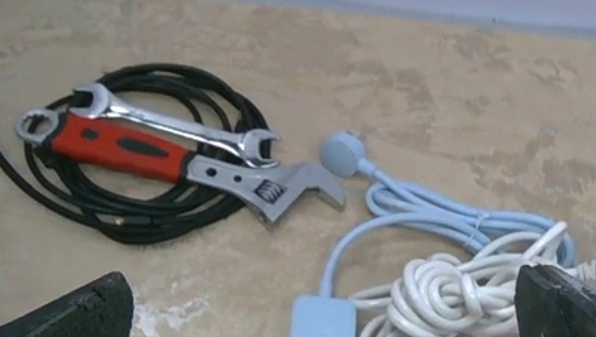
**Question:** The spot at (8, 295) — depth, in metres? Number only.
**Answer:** 0.458

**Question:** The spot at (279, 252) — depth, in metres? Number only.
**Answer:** 0.491

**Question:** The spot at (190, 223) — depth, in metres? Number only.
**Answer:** 0.490

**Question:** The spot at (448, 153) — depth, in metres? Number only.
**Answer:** 0.563

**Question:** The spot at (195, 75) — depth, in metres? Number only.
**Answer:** 0.565

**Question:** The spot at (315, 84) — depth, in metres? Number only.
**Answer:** 0.600

